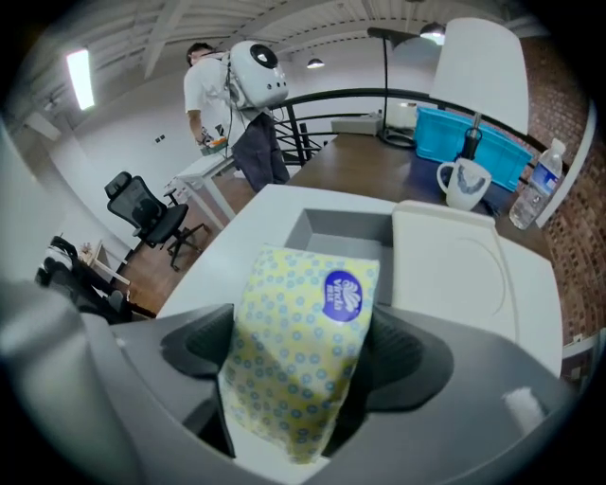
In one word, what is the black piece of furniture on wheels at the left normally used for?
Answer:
Sitting
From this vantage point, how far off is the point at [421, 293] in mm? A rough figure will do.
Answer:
88
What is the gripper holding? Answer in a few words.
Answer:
A pack of tissues
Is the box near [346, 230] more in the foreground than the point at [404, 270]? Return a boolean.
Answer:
False
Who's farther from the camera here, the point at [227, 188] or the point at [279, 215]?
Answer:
point at [227, 188]
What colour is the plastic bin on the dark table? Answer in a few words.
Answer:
Bright blue
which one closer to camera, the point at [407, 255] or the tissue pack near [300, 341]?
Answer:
tissue pack near [300, 341]
